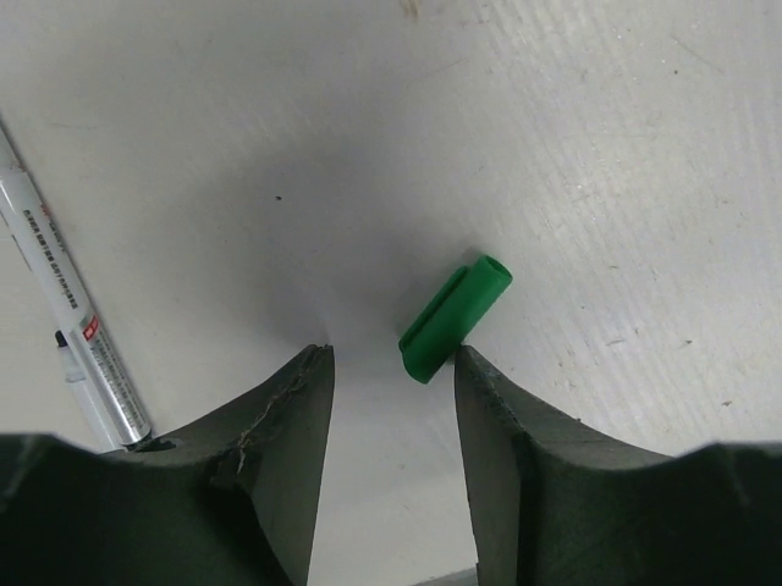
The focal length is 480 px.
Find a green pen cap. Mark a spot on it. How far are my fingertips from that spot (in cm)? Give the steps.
Where the fingertips would meet: at (391, 355), depth ≈ 14.9 cm
Green pen cap: at (473, 287), depth ≈ 13.4 cm
Forward = object depth - fingertip depth = 13.4 - 14.9 = -1.5 cm
Right of the fingertips ≈ 2.3 cm
Down from the fingertips ≈ -2.1 cm
Distance = √(forward² + right² + down²) = √((-1.5)² + 2.3² + (-2.1)²) = 3.5 cm
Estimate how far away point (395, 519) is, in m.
0.188
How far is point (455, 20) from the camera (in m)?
0.110
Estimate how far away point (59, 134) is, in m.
0.128
